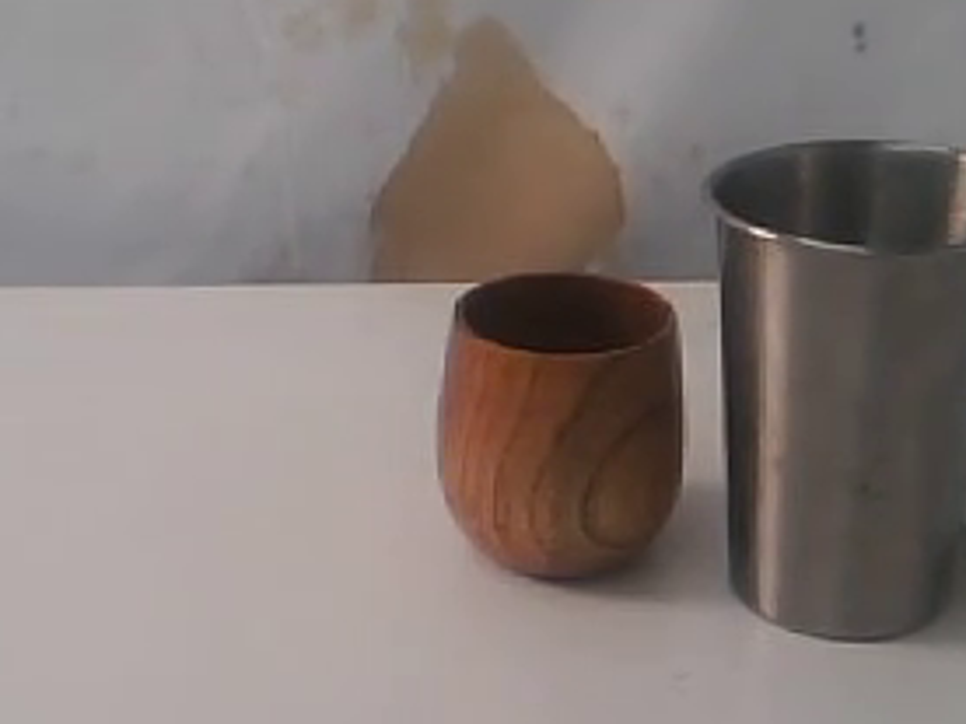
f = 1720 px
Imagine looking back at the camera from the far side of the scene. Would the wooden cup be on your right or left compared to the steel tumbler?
Right.
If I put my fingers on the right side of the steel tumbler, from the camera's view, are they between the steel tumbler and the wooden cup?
No.
